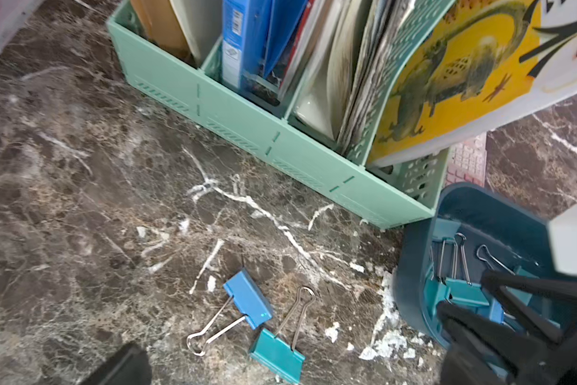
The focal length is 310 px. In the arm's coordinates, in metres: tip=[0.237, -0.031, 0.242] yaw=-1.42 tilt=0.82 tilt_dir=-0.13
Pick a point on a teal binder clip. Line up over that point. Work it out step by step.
Teal binder clip: pixel (278, 355)
Going straight down, the gripper lands at: (224, 311)
Error right in the picture ≈ 0.052 m
Error up in the picture ≈ -0.037 m
Picture right, in the arm's axes = (cos(yaw), sin(yaw)) = (cos(-1.42), sin(-1.42)) = (0.150, -0.989)
Picture up, in the arm's axes = (-sin(yaw), cos(yaw)) = (0.989, 0.150)
Move = error right · picture right + error up · picture up = 0.052 · (0.150, -0.989) + (-0.037) · (0.989, 0.150) = (-0.029, -0.057) m
Goal = tip + move = (0.237, -0.031) + (-0.029, -0.057) = (0.208, -0.088) m
Length of the move = √((-0.029)² + (-0.057)²) = 0.064 m
Already lined up (within 0.02 m)? 0.064 ≥ 0.02, so no
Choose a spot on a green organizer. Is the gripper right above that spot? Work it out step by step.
Green organizer: pixel (393, 199)
Going straight down, the gripper lands at: (224, 311)
Error right in the picture ≈ 0.147 m
Error up in the picture ≈ 0.096 m
Picture right, in the arm's axes = (cos(yaw), sin(yaw)) = (cos(-1.42), sin(-1.42)) = (0.150, -0.989)
Picture up, in the arm's axes = (-sin(yaw), cos(yaw)) = (0.989, 0.150)
Move = error right · picture right + error up · picture up = 0.147 · (0.150, -0.989) + 0.096 · (0.989, 0.150) = (0.117, -0.131) m
Goal = tip + move = (0.237, -0.031) + (0.117, -0.131) = (0.354, -0.162) m
Length of the move = √(0.117² + (-0.131)²) = 0.176 m
Lined up (within 0.02 m)? 0.176 ≥ 0.02, so no
